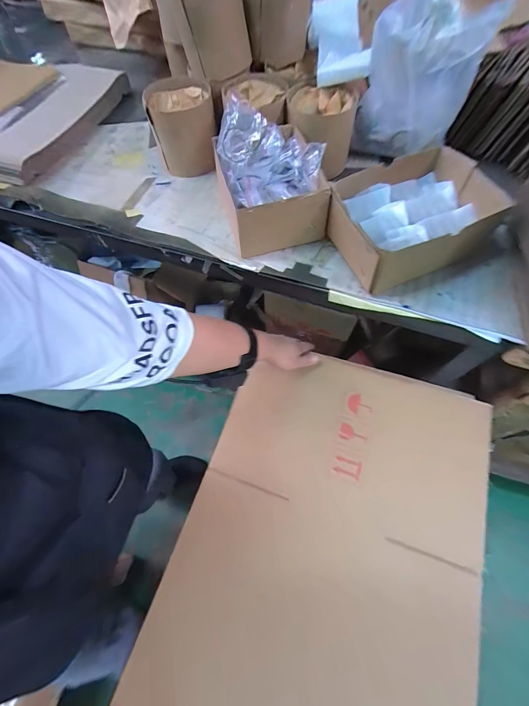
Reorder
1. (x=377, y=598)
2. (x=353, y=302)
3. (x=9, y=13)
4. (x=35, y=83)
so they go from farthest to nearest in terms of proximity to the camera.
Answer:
1. (x=9, y=13)
2. (x=35, y=83)
3. (x=377, y=598)
4. (x=353, y=302)

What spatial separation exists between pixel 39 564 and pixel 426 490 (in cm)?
62.1

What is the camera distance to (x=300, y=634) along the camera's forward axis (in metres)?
0.523

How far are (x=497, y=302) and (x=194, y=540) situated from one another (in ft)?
2.393

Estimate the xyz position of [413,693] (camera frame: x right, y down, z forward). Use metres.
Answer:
(0.207, 0.471, 0.422)

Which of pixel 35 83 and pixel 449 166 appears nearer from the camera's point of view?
pixel 449 166

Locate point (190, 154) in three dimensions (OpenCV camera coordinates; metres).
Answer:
(-0.145, -0.387, 0.596)

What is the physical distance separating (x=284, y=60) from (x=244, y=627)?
41.69 inches

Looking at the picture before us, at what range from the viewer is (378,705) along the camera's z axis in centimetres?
42.8

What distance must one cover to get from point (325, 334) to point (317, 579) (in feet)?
1.697

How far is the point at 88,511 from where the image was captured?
1.602 feet

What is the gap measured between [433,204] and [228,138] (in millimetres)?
334

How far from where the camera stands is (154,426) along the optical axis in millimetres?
1167

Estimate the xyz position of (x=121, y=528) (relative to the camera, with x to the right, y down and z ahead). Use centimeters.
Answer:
(-26.0, 31.9, 55.5)

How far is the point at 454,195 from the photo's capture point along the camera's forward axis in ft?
1.574

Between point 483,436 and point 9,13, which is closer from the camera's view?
point 483,436

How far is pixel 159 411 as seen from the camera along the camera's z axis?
46.21 inches

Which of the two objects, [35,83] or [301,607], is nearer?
[301,607]

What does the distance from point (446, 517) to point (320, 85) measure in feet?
2.529

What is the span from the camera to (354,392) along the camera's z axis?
56.1 centimetres

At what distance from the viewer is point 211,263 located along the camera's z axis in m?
0.506

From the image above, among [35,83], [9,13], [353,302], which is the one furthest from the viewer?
[9,13]

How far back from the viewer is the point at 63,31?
0.906 m
